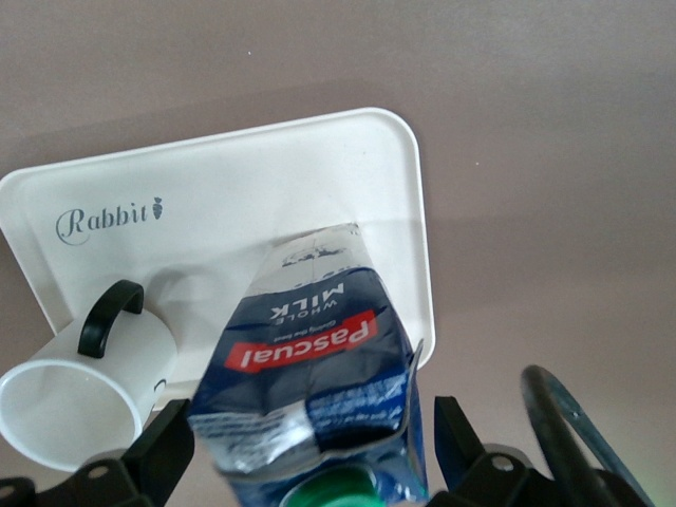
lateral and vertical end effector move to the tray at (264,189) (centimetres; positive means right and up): [-4.2, 9.1]
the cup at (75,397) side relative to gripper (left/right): left
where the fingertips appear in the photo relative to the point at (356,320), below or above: below
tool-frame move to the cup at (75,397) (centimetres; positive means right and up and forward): [-18.9, -6.5, 13.8]
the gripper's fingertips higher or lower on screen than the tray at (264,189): lower
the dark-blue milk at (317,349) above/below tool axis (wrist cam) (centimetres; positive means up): 2.9
